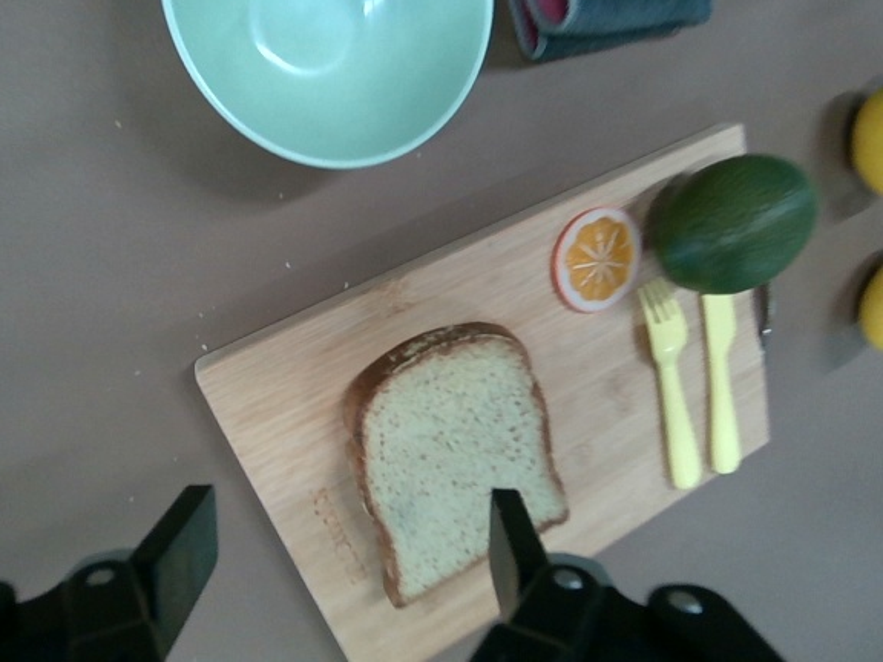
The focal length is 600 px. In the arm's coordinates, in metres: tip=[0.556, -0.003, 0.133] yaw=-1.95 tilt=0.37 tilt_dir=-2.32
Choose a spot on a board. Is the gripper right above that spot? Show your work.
Board: at (285, 402)
Going straight down, the gripper lands at: (279, 364)
Error right in the picture ≈ 0.002 m
Error up in the picture ≈ -0.020 m
Picture right, in the arm's axes = (cos(yaw), sin(yaw)) = (cos(-1.95), sin(-1.95)) = (-0.370, -0.929)
Picture up, in the arm's axes = (-sin(yaw), cos(yaw)) = (0.929, -0.370)
Move = error right × picture right + error up × picture up = 0.002 × (-0.370, -0.929) + (-0.020) × (0.929, -0.370) = (-0.019, 0.006) m
New position = tip + move = (0.556, -0.003) + (-0.019, 0.006) = (0.537, 0.003) m
Length of the move = √((-0.019)² + 0.006²) = 0.01992 m
Lined up (within 0.02 m)? 0.01992 < 0.02, so yes
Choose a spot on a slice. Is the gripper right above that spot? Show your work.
Slice: at (452, 454)
Going straight down, the gripper lands at: (279, 364)
Error right in the picture ≈ 0.087 m
Error up in the picture ≈ -0.059 m
Picture right, in the arm's axes = (cos(yaw), sin(yaw)) = (cos(-1.95), sin(-1.95)) = (-0.370, -0.929)
Picture up, in the arm's axes = (-sin(yaw), cos(yaw)) = (0.929, -0.370)
Move = error right × picture right + error up × picture up = 0.087 × (-0.370, -0.929) + (-0.059) × (0.929, -0.370) = (-0.087, -0.059) m
New position = tip + move = (0.556, -0.003) + (-0.087, -0.059) = (0.469, -0.062) m
Length of the move = √((-0.087)² + (-0.059)²) = 0.105 m
Lined up (within 0.02 m)? 0.105 ≥ 0.02, so no
